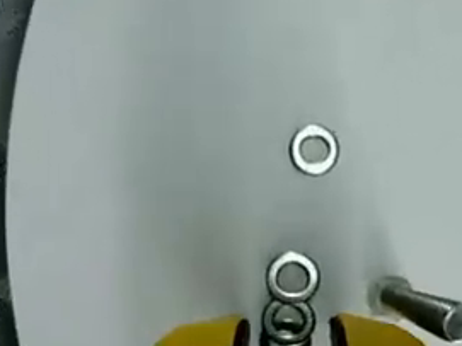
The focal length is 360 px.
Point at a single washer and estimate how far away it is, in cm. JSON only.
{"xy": [314, 150], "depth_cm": 13.8}
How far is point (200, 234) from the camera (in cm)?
13.2
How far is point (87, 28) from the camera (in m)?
0.162
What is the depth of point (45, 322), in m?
0.124
